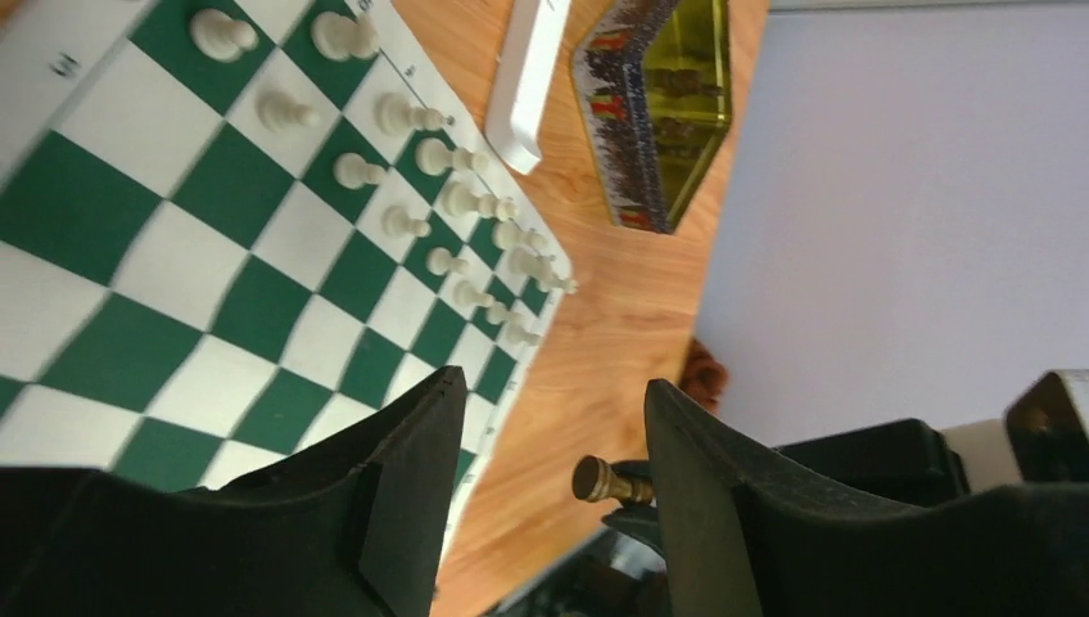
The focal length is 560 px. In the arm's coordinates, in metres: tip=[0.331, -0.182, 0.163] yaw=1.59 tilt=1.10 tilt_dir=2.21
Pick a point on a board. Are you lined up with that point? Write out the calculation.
Board: at (225, 318)
Spot straight below the gripper: (240, 289)
Gap right in the picture: about -0.007 m
Gap up in the picture: about -0.011 m
Picture right, in the arm's axes = (cos(yaw), sin(yaw)) = (cos(1.59), sin(1.59)) = (-0.019, 1.000)
Picture up, in the arm's axes = (-sin(yaw), cos(yaw)) = (-1.000, -0.019)
Move = gap right * picture right + gap up * picture up = -0.007 * (-0.019, 1.000) + (-0.011) * (-1.000, -0.019) = (0.011, -0.007) m
Goal = tip + move = (0.331, -0.182) + (0.011, -0.007) = (0.342, -0.189) m
Length of the move = sqrt(0.011^2 + (-0.007)^2) = 0.013 m
Lined up (within 0.02 m)? 0.013 < 0.02, so yes
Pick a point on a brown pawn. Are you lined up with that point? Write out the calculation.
Brown pawn: at (599, 485)
Spot straight below the gripper: (240, 289)
Gap right in the picture: about 0.044 m
Gap up in the picture: about -0.062 m
Picture right, in the arm's axes = (cos(yaw), sin(yaw)) = (cos(1.59), sin(1.59)) = (-0.019, 1.000)
Picture up, in the arm's axes = (-sin(yaw), cos(yaw)) = (-1.000, -0.019)
Move = gap right * picture right + gap up * picture up = 0.044 * (-0.019, 1.000) + (-0.062) * (-1.000, -0.019) = (0.061, 0.045) m
Goal = tip + move = (0.331, -0.182) + (0.061, 0.045) = (0.392, -0.137) m
Length of the move = sqrt(0.061^2 + 0.045^2) = 0.076 m
Lined up (within 0.02 m)? 0.076 >= 0.02, so no
